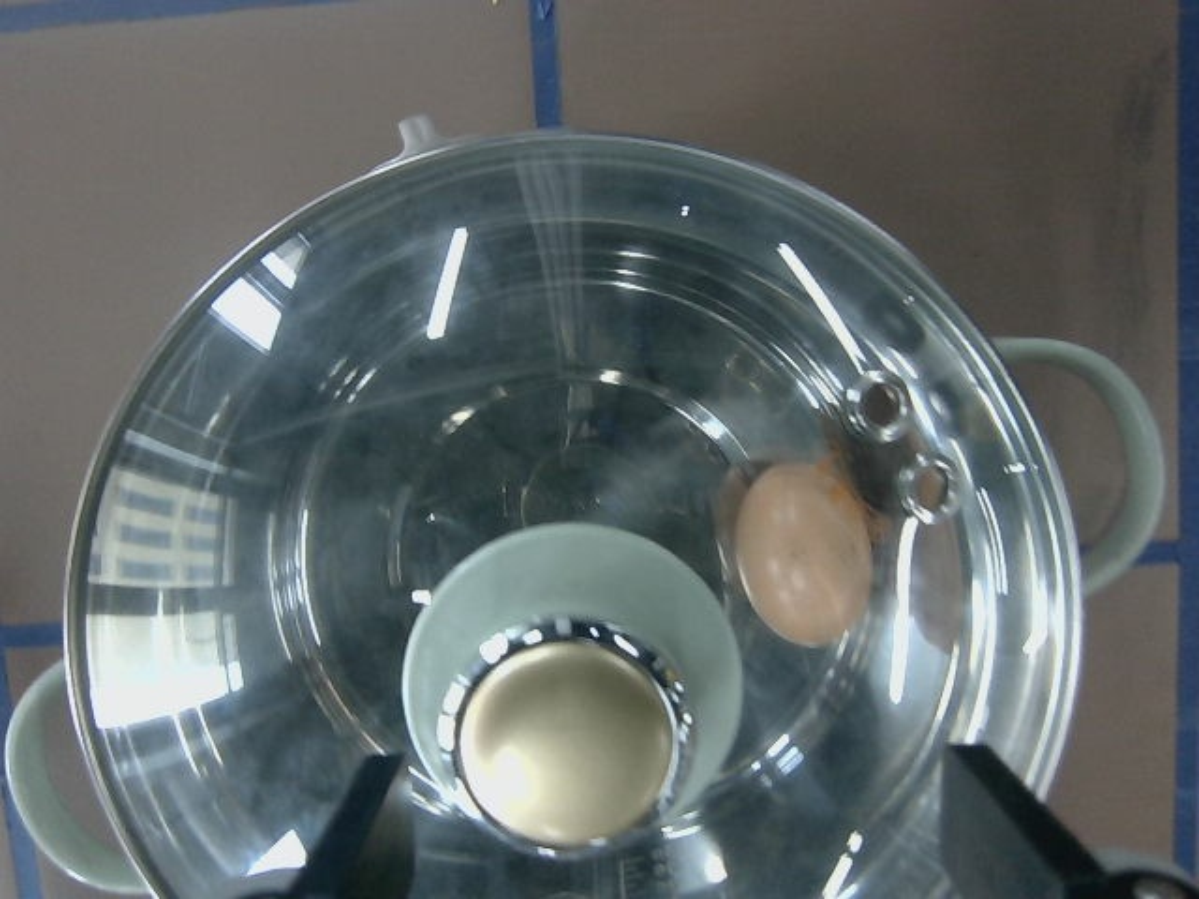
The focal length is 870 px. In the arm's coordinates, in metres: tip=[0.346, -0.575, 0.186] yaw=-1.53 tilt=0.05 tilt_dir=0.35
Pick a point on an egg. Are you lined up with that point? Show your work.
Egg: at (800, 532)
Spot straight below the gripper: (669, 769)
Gap right in the picture ≈ 0.046 m
Gap up in the picture ≈ 0.028 m
Picture right, in the arm's axes = (cos(yaw), sin(yaw)) = (cos(-1.53), sin(-1.53)) = (0.041, -0.999)
Picture up, in the arm's axes = (-sin(yaw), cos(yaw)) = (0.999, 0.041)
Move = gap right * picture right + gap up * picture up = 0.046 * (0.041, -0.999) + 0.028 * (0.999, 0.041) = (0.030, -0.045) m
Target = tip + move = (0.346, -0.575) + (0.030, -0.045) = (0.376, -0.620) m
Distance to move = sqrt(0.030^2 + (-0.045)^2) = 0.054 m
Lined up (within 0.02 m)? 0.054 >= 0.02, so no
